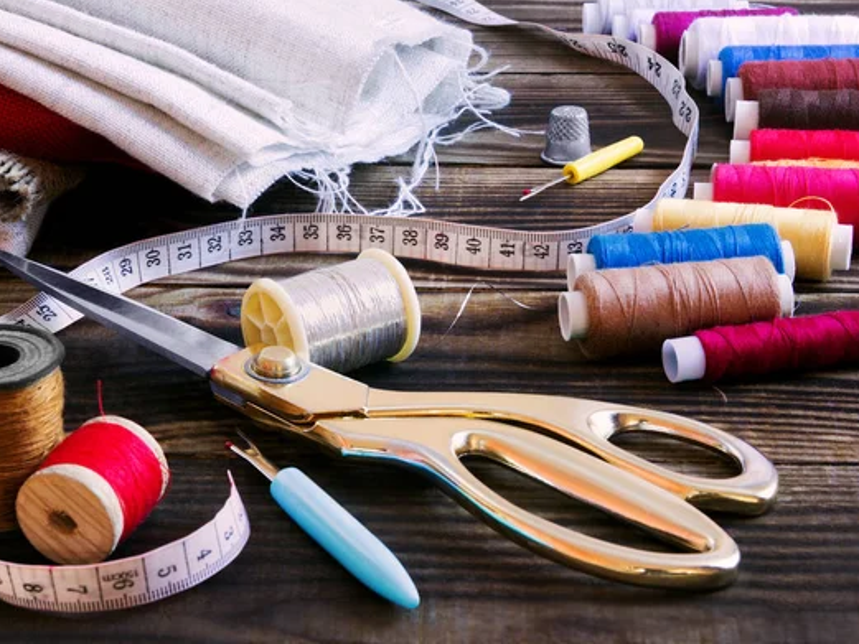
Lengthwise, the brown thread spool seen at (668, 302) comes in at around 68 mm.
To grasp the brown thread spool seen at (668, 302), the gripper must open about 21 mm.
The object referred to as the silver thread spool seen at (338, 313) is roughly 49 mm long.
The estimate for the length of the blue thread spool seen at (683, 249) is 67 mm.
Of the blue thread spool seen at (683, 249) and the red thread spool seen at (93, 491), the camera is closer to the red thread spool.
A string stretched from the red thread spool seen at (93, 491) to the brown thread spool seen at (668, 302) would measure 190 mm.
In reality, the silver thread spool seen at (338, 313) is 29 mm wide.
